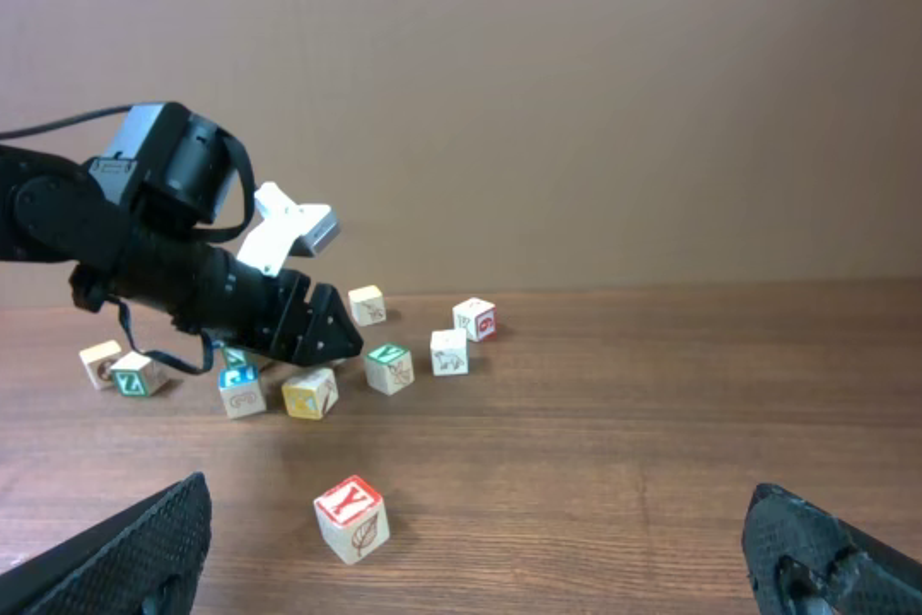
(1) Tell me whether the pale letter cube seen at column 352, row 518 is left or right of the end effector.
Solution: left
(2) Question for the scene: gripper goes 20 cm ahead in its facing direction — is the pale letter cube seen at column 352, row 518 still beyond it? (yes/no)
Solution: no
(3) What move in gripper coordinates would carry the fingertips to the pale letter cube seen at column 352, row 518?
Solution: left: 7.0 cm, then down: 16.2 cm, then forward: 15.7 cm
